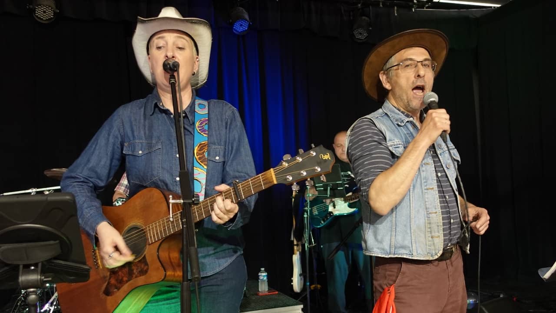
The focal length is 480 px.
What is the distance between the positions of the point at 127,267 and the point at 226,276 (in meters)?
0.53

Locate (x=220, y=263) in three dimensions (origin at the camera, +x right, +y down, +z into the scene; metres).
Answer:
(-0.27, 0.50, 2.27)

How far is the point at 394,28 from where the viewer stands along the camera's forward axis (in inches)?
315

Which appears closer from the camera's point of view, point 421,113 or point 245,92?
point 421,113

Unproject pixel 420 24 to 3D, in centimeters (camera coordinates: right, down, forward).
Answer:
(239, -222, 814)

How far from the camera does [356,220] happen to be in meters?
6.25

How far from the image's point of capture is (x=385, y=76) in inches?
109

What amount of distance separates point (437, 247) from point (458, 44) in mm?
7039

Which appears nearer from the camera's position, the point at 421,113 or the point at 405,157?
the point at 405,157

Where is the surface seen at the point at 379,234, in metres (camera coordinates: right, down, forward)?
(0.50, 0.38, 2.36)

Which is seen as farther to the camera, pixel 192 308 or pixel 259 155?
pixel 259 155

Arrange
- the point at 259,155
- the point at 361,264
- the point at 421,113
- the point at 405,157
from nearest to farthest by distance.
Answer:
1. the point at 405,157
2. the point at 421,113
3. the point at 361,264
4. the point at 259,155

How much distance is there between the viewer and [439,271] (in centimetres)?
229

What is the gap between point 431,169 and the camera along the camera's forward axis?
2.40 meters

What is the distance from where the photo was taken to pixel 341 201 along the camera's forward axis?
6168mm

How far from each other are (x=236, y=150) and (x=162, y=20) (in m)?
0.76

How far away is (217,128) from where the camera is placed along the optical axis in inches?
97.3

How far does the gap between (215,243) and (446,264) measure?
111cm

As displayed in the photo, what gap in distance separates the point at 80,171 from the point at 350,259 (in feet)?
15.1

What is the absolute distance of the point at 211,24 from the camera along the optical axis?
7.05m

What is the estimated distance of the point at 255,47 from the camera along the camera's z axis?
7562 millimetres

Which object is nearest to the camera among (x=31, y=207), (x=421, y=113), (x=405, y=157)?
(x=31, y=207)

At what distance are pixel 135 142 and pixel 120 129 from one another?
123 millimetres
